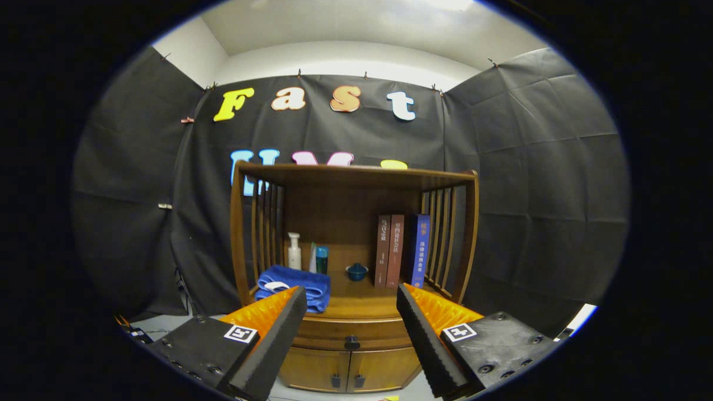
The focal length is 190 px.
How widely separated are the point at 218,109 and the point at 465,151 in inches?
67.46

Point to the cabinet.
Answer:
(353, 364)

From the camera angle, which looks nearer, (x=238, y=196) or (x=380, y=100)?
(x=238, y=196)

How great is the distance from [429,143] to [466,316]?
1234 millimetres

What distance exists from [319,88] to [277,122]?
1.311 feet

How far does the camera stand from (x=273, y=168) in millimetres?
371

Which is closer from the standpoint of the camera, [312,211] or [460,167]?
[312,211]

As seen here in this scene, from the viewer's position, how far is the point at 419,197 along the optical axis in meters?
0.728

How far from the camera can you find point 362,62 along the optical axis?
1.189 metres

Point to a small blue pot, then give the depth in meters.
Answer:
(356, 271), 0.582 meters

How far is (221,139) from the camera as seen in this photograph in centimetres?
96.4

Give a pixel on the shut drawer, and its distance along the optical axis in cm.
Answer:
(353, 332), 35.0 cm

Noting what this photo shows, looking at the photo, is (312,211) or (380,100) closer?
(312,211)

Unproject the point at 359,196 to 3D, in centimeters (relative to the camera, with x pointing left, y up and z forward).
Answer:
(-1.1, 1.5, 71.3)

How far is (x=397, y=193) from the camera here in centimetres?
72.3

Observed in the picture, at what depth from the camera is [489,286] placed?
2.360 feet

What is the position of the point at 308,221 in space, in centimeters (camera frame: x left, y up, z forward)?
(17.9, -8.7, 69.5)

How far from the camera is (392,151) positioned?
1.095 metres

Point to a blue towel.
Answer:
(305, 280)

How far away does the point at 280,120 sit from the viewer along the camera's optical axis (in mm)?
1031

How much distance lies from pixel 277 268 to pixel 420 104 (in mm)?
1396
